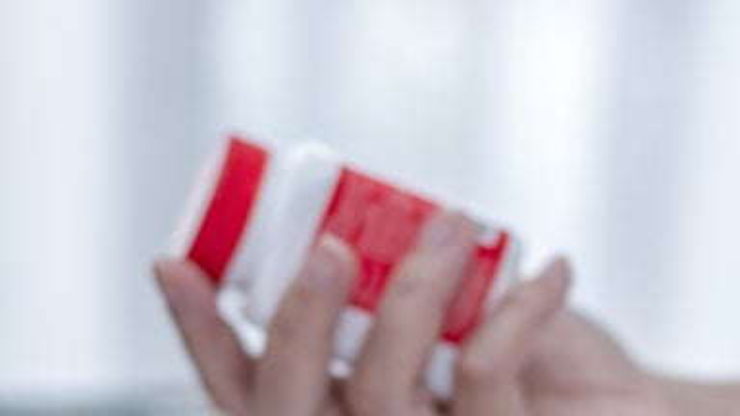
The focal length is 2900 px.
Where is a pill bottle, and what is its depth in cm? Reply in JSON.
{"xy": [307, 205], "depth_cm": 79.3}
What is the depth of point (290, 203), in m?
0.793
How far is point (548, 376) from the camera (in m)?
0.917
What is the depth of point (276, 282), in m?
0.809
